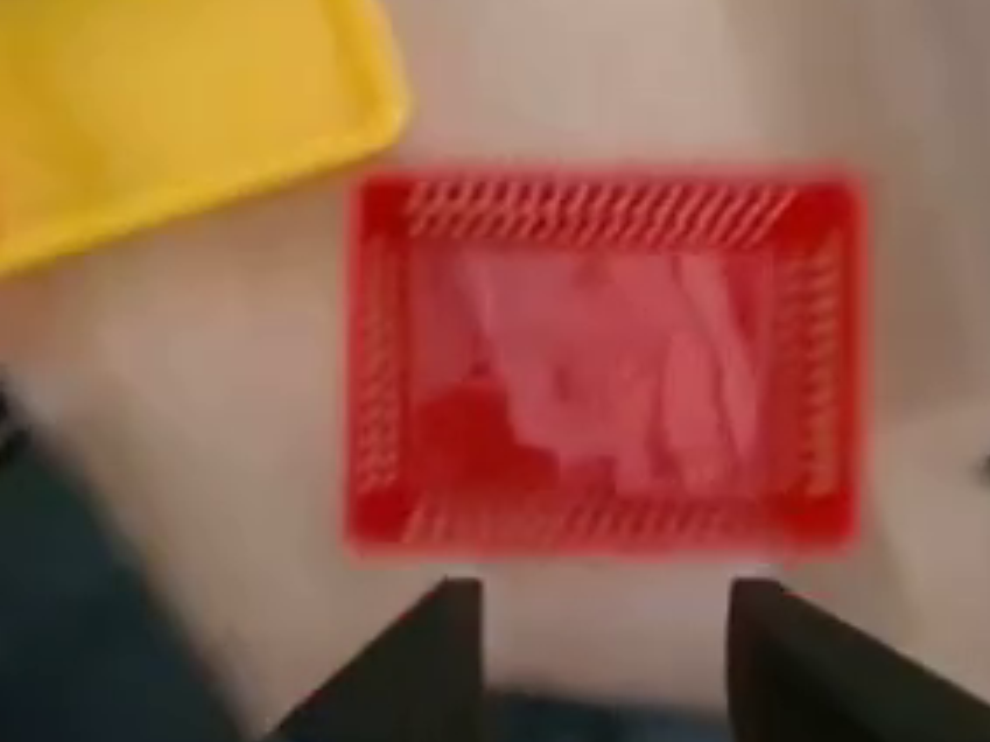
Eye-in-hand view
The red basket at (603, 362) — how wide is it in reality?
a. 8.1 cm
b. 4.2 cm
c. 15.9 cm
c
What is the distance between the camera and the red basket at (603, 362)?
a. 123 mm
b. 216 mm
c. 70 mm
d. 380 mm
d
